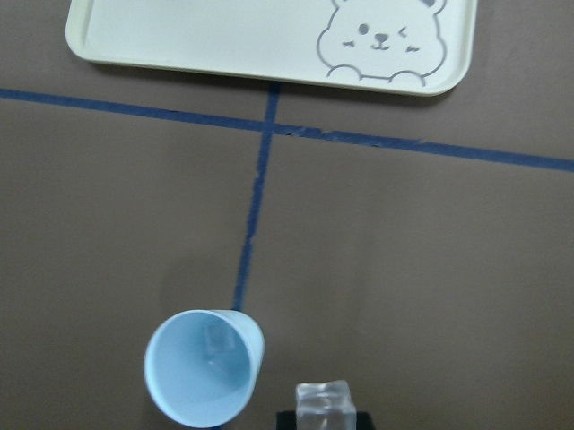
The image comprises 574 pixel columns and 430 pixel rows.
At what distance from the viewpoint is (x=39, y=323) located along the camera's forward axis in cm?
38.8

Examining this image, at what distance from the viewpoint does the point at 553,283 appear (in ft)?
1.084

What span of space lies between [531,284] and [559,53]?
0.197 metres

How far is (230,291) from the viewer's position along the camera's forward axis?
0.366m

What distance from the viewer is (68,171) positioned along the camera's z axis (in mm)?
401

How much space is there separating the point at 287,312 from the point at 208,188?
5.19 inches

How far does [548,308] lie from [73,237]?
0.419 metres

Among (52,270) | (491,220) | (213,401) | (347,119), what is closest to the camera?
(213,401)

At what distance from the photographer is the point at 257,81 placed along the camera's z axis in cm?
38.5

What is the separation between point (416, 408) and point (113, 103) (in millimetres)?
386

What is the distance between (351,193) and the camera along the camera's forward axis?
36.1 centimetres

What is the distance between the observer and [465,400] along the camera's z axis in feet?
1.082

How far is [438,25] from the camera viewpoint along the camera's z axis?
1.198 feet

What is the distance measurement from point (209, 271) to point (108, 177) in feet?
0.443

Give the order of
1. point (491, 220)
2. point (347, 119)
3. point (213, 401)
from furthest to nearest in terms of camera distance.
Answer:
point (347, 119)
point (491, 220)
point (213, 401)

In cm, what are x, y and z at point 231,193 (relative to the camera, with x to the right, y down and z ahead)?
(-5.1, -1.9, 37.6)

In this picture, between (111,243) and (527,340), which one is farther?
(111,243)

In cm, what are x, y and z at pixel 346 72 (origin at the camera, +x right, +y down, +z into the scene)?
(5.2, -12.7, 37.1)

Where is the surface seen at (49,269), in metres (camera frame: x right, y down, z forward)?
(-0.226, 0.053, 0.393)

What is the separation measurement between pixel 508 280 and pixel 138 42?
399 millimetres

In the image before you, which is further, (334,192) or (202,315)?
(334,192)

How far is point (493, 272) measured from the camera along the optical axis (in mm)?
338

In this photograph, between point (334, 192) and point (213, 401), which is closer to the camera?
point (213, 401)
